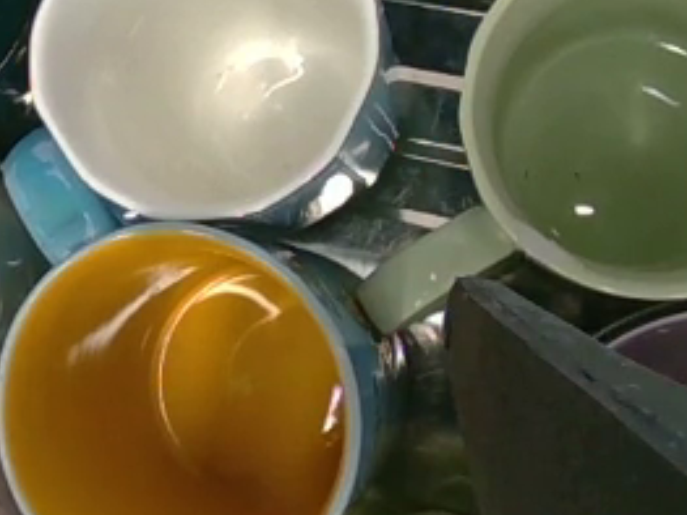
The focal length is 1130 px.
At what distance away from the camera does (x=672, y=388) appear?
0.110 m

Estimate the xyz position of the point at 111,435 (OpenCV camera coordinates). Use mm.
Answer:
(-60, 45, 286)

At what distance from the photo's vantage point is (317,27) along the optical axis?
261 mm

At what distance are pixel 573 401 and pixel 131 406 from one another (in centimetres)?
20.3

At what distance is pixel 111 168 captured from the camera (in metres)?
0.259

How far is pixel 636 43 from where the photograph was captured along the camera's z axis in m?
0.345

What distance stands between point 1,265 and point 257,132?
81 mm

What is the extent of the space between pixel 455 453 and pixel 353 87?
14.5 cm

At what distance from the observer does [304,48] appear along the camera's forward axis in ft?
0.861

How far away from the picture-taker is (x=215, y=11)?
268 millimetres

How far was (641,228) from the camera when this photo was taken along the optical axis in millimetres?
346

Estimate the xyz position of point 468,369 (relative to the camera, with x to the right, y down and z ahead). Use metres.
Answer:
(0.015, 0.014, 0.146)

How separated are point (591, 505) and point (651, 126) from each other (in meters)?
0.258

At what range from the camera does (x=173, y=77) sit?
268 millimetres

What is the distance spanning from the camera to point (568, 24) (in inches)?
12.84

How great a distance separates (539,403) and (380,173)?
0.248 meters

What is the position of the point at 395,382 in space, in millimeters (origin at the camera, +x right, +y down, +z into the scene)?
(13, 34, 319)
